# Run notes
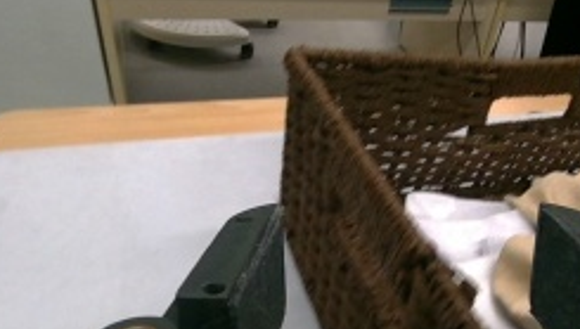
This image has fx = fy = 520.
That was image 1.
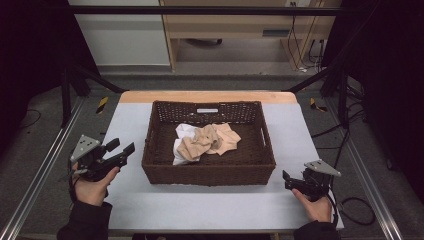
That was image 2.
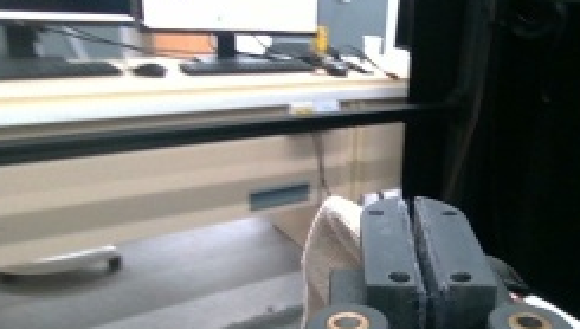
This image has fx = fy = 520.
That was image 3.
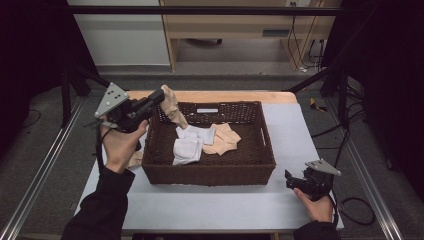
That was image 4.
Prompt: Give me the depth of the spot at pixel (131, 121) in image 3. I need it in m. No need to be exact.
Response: 1.37 meters

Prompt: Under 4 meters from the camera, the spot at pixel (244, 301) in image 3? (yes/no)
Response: Yes

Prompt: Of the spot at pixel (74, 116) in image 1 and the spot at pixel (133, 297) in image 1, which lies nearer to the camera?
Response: The spot at pixel (133, 297) in image 1

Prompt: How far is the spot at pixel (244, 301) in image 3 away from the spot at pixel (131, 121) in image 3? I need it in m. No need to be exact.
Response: 0.74 meters

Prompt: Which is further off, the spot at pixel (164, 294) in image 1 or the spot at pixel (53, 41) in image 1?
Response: The spot at pixel (53, 41) in image 1

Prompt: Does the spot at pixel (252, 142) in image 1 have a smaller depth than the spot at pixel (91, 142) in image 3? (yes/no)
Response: Yes

